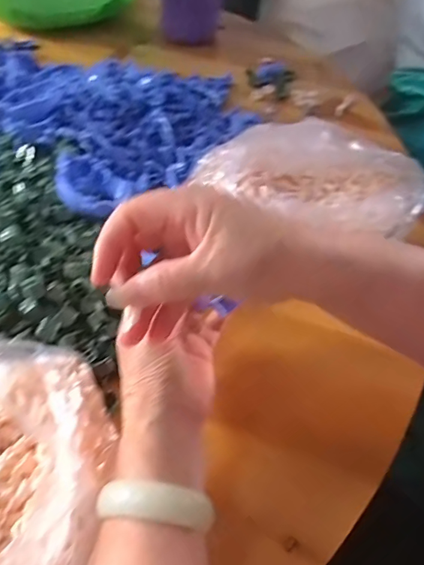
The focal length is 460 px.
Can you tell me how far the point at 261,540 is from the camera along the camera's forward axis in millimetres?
287

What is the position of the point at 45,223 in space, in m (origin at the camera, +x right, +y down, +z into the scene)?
(-0.142, -0.049, 0.389)

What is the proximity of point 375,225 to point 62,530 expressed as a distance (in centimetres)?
36.9

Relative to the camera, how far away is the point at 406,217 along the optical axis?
44.1 centimetres

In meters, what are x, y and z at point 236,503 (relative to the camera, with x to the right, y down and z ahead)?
(0.017, 0.151, 0.297)

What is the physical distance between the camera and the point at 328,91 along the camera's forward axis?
0.669m

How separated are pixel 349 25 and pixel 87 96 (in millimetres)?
620

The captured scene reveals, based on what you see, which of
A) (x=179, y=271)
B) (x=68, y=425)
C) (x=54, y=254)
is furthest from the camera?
(x=54, y=254)

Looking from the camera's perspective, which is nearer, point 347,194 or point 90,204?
point 90,204

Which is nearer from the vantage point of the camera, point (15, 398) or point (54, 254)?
point (15, 398)

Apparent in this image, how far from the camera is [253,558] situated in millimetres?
280

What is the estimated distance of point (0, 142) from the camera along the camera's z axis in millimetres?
492

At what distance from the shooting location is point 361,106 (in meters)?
0.654

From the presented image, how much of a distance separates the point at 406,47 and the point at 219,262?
2.112 ft

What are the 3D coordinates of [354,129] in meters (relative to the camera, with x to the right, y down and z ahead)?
(0.186, -0.198, 0.633)

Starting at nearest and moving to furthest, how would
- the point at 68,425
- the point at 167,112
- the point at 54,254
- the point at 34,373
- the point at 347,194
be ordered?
the point at 68,425 → the point at 34,373 → the point at 54,254 → the point at 347,194 → the point at 167,112

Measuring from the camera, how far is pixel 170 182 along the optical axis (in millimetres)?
494

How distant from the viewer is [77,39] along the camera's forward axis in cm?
76.9

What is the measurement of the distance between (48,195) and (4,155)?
109mm

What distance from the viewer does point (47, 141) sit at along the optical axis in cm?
47.7

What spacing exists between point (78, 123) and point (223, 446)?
36.2 centimetres

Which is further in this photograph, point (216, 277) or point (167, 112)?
point (167, 112)

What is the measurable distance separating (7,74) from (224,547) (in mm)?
608
